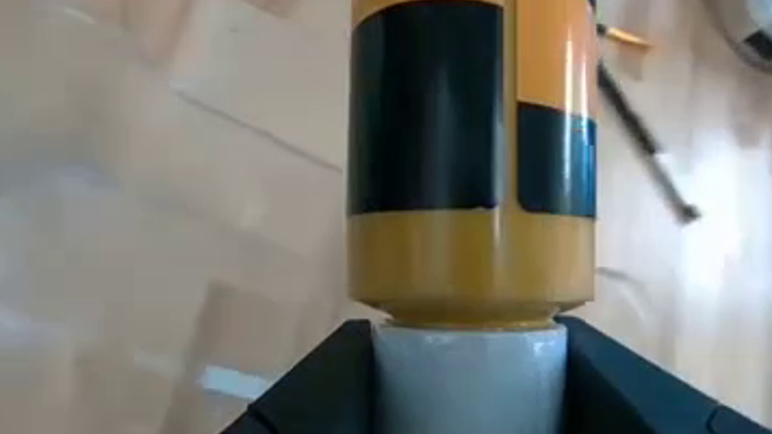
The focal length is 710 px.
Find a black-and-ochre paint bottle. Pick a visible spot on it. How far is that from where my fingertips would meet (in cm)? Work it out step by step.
Where the fingertips would meet: pixel (477, 354), depth ≈ 10.9 cm
Black-and-ochre paint bottle: pixel (471, 64), depth ≈ 8.7 cm
Ahead = object depth − fingertip depth = 8.7 − 10.9 = -2.2 cm
Right of the fingertips ≈ -0.3 cm
Down from the fingertips ≈ -4.0 cm
Total distance = √(ahead² + right² + down²) = √((-2.2)² + (-0.3)² + (-4.0)²) = 4.6 cm
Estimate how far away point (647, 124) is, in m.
0.445
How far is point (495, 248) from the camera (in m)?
0.086
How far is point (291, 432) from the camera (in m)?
0.069
